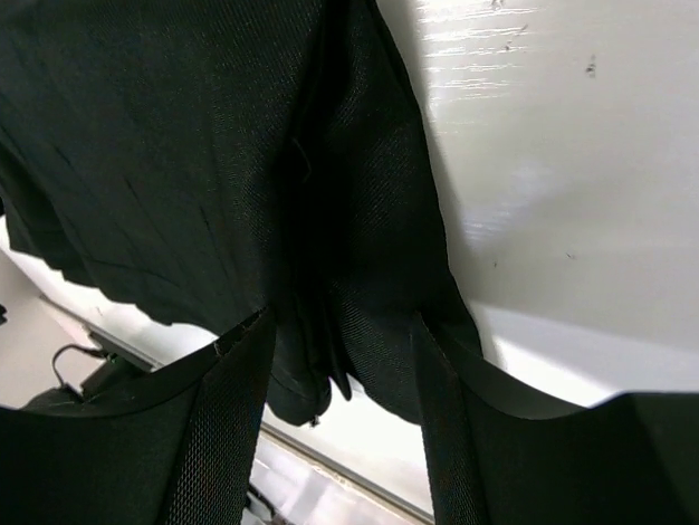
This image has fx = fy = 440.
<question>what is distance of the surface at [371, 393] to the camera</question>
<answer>19.7 cm</answer>
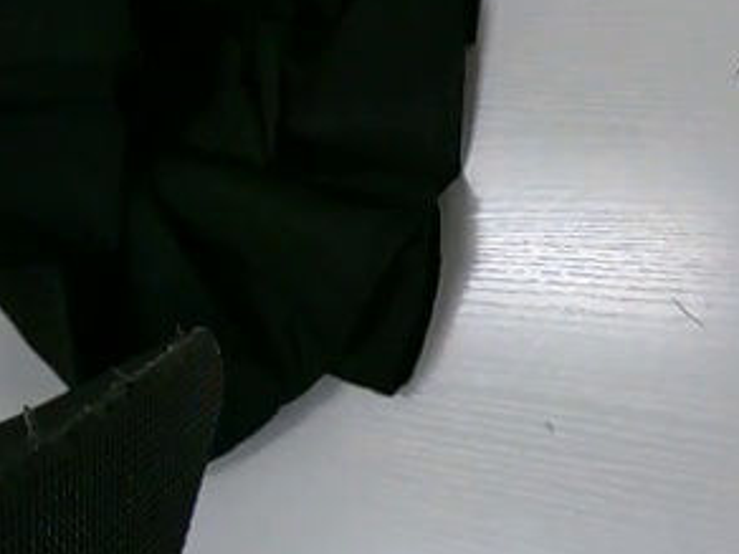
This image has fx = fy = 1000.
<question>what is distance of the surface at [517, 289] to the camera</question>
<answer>40.3 cm</answer>
